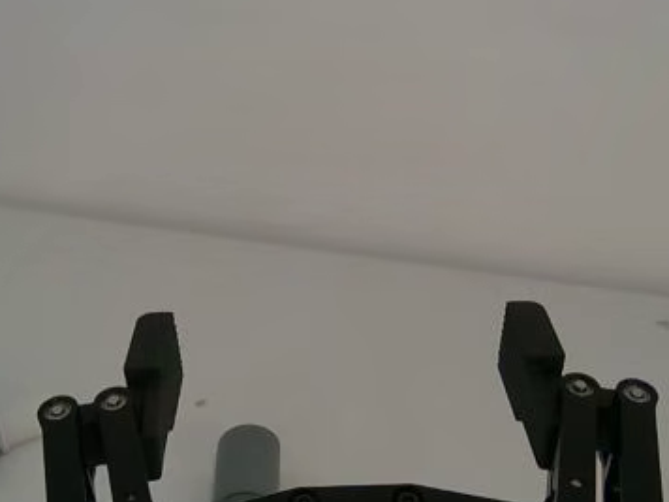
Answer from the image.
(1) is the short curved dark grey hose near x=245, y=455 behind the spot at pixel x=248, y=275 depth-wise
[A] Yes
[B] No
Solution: [B]
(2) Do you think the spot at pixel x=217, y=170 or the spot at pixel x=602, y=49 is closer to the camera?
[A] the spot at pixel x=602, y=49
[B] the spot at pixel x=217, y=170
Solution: [A]
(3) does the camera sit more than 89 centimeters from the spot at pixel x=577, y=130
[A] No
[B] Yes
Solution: [A]
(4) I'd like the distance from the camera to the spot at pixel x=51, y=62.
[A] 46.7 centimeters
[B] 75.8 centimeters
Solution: [A]
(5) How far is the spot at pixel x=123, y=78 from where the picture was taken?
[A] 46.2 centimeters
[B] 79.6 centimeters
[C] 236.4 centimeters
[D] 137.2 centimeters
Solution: [A]
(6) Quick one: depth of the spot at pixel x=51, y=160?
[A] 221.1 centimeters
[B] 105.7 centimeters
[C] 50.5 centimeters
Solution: [C]
